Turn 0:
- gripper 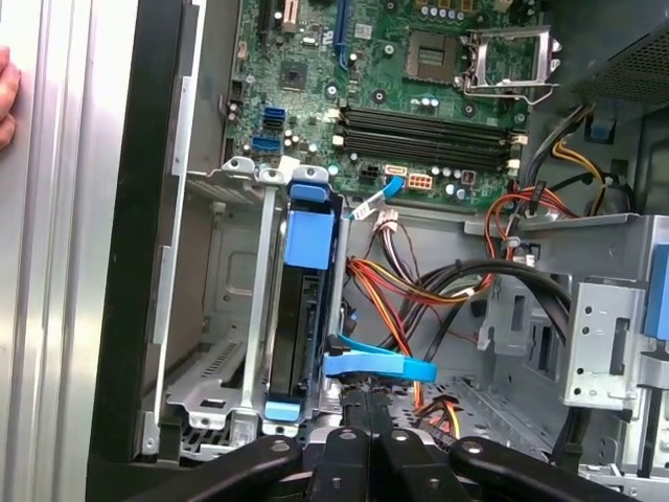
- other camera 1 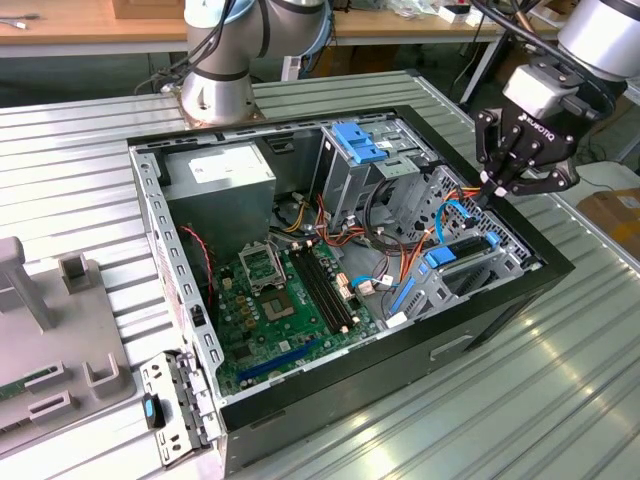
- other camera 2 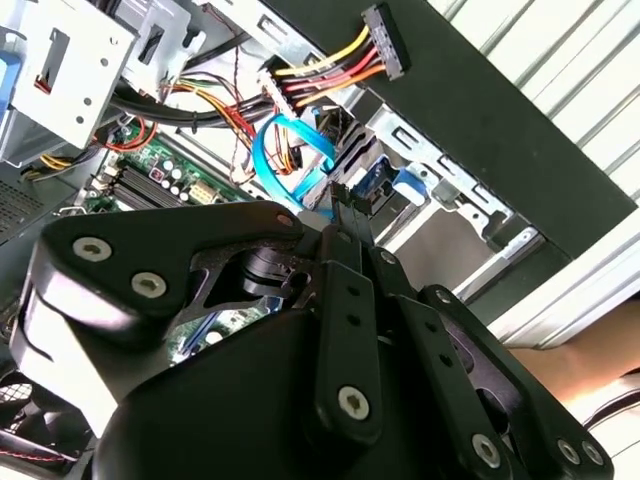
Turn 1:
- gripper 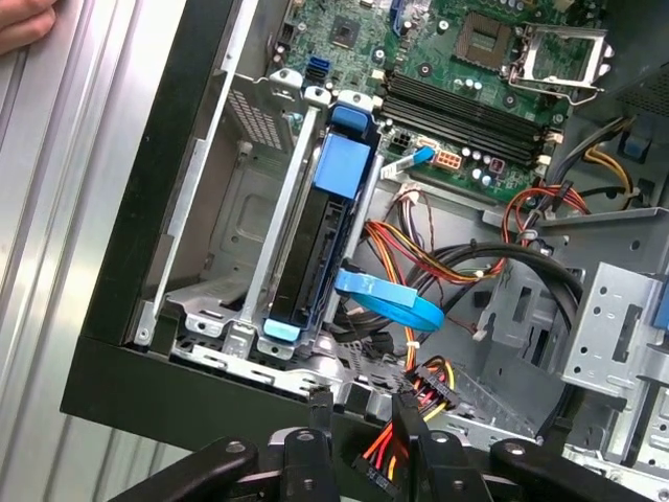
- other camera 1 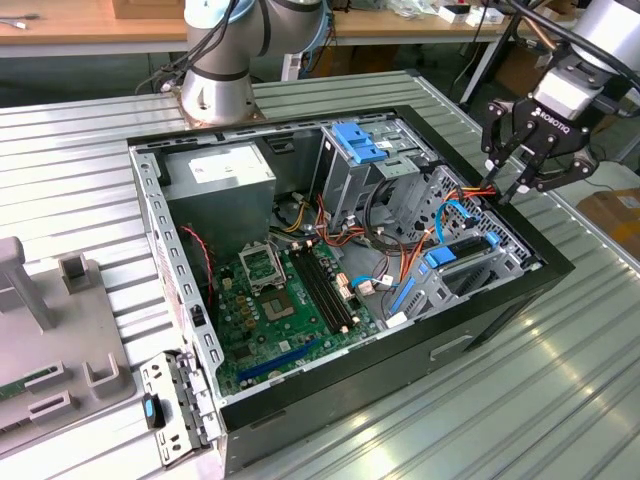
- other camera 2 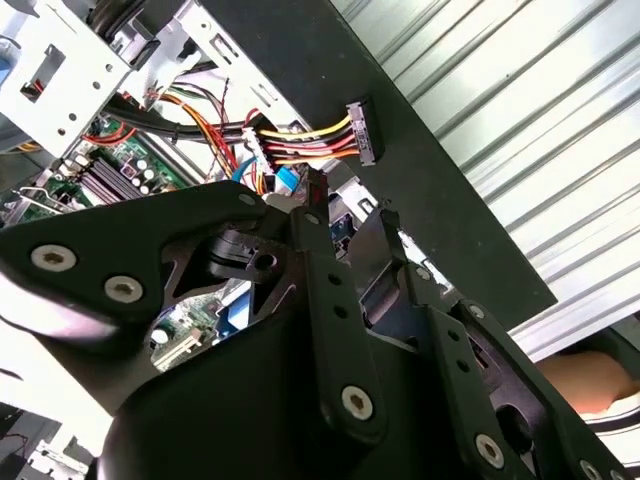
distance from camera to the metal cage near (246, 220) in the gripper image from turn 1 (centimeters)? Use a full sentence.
The estimated depth of the metal cage near (246, 220) in the gripper image from turn 1 from the camera is 36 cm.

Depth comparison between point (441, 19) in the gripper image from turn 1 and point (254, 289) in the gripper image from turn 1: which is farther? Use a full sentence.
Of point (441, 19) in the gripper image from turn 1 and point (254, 289) in the gripper image from turn 1, the camera is farther from point (441, 19) in the gripper image from turn 1.

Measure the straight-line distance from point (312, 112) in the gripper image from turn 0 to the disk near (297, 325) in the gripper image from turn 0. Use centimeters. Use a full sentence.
In the real scene, point (312, 112) in the gripper image from turn 0 and the disk near (297, 325) in the gripper image from turn 0 are separated by 21 cm, point to point.

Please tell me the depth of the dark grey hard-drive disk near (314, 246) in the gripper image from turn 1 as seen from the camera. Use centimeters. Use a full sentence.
From where the picture was taken, the dark grey hard-drive disk near (314, 246) in the gripper image from turn 1 is about 21 cm away.

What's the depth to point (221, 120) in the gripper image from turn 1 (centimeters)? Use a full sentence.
The camera sees point (221, 120) in the gripper image from turn 1 at a depth of 20 cm.

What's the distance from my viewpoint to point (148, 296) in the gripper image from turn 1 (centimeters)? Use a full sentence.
The picture puts point (148, 296) in the gripper image from turn 1 at a depth of 19 cm.

